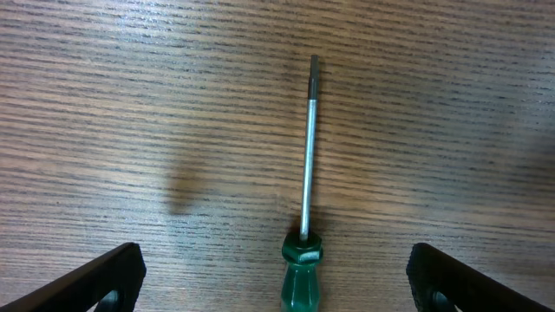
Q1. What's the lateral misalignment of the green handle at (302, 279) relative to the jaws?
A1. 1.0 cm to the right

